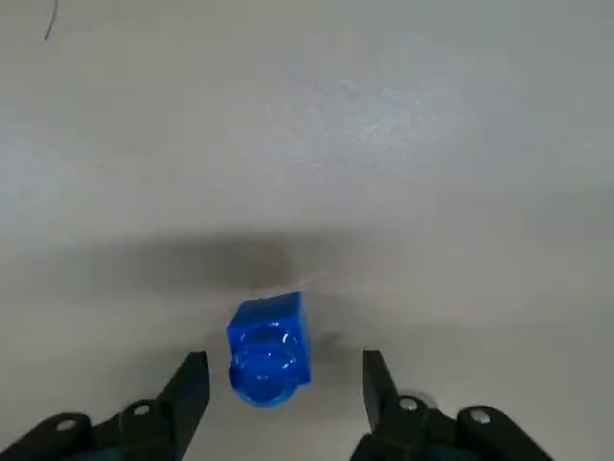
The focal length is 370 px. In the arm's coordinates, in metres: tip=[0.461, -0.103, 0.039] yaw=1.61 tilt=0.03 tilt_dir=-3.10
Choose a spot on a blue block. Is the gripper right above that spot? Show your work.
Blue block: pixel (267, 328)
Spot straight below the gripper: (287, 362)
Gap right in the picture ≈ -0.007 m
Gap up in the picture ≈ 0.016 m
Picture right, in the arm's axes = (cos(yaw), sin(yaw)) = (cos(1.61), sin(1.61)) = (-0.039, 0.999)
Picture up, in the arm's axes = (-sin(yaw), cos(yaw)) = (-0.999, -0.039)
Move = gap right * picture right + gap up * picture up = -0.007 * (-0.039, 0.999) + 0.016 * (-0.999, -0.039) = (-0.016, -0.008) m
Goal = tip + move = (0.461, -0.103) + (-0.016, -0.008) = (0.445, -0.111) m
Length of the move = sqrt((-0.016)^2 + (-0.008)^2) = 0.018 m
Lined up (within 0.02 m)? 0.018 < 0.02, so yes
